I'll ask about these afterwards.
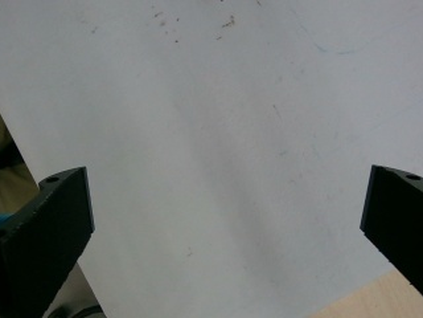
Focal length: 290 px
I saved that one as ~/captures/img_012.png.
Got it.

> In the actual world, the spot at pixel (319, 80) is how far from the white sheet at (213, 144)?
Measured point to point, the spot at pixel (319, 80) and the white sheet at (213, 144) are 4.6 inches apart.
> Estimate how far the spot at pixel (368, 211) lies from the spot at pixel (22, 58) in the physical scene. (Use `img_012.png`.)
distance from the spot at pixel (22, 58) to the spot at pixel (368, 211) is roughly 12.6 inches
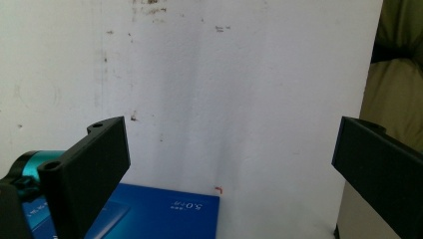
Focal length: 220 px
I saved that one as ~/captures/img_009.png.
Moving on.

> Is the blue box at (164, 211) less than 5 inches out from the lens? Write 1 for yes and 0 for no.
0
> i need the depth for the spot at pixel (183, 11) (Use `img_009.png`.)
The depth of the spot at pixel (183, 11) is 9.4 inches.
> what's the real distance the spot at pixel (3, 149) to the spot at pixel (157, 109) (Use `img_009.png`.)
Between the spot at pixel (3, 149) and the spot at pixel (157, 109), the distance is 8.7 inches.
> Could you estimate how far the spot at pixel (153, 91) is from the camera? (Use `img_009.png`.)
Relative to the camera, the spot at pixel (153, 91) sits at a depth of 10.0 inches.
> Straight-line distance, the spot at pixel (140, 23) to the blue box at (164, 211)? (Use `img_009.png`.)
As the crow flies, the spot at pixel (140, 23) to the blue box at (164, 211) is 8.3 inches.
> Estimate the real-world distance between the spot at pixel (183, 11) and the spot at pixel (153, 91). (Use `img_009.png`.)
In the real scene, the spot at pixel (183, 11) and the spot at pixel (153, 91) are separated by 3.7 inches, point to point.
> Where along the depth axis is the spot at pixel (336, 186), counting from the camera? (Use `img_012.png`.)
Along the camera's viewing axis, the spot at pixel (336, 186) is 10.8 inches out.
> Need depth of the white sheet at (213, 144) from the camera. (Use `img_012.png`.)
The range from the camera to the white sheet at (213, 144) is 10.8 inches.
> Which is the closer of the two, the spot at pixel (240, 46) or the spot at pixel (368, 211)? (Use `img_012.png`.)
Of the spot at pixel (240, 46) and the spot at pixel (368, 211), the lower depth value goes to the spot at pixel (368, 211).
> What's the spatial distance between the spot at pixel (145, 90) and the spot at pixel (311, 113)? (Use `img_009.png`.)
Taking depth into account, the spot at pixel (145, 90) and the spot at pixel (311, 113) are 7.6 inches apart.
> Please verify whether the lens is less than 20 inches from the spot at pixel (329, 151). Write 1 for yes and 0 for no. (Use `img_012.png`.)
1
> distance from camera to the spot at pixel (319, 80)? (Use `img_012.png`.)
In camera coordinates, the spot at pixel (319, 80) has a depth of 11.0 inches.
